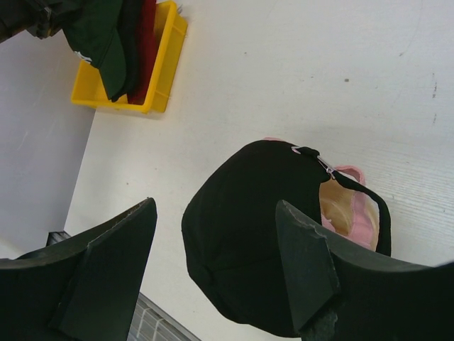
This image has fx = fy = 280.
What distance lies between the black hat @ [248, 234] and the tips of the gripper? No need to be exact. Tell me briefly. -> Straight-line range from the fingertips to the black hat @ [248, 234]: 59 millimetres.
